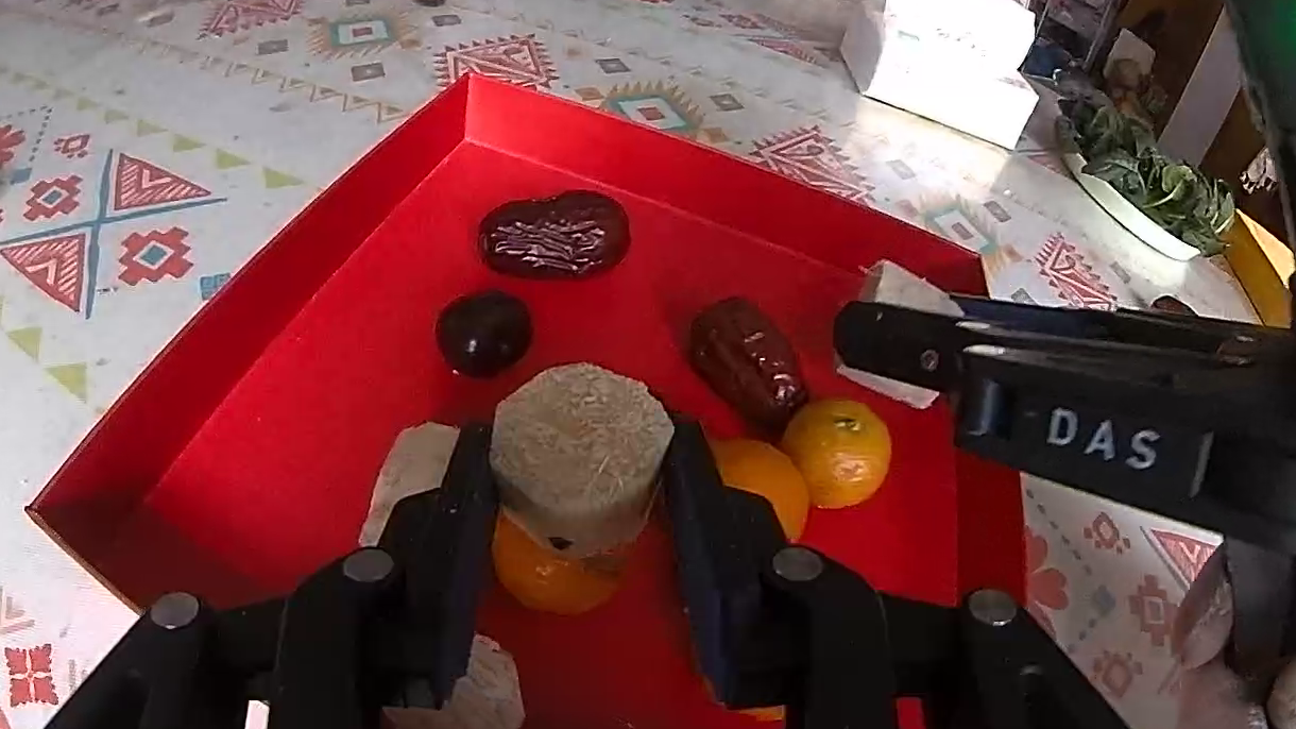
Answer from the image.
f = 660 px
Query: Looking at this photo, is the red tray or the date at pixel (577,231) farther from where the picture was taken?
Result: the date
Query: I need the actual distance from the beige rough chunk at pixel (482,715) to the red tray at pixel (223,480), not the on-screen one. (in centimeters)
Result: ~9.5 centimetres
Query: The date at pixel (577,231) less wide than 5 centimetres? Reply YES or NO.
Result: YES
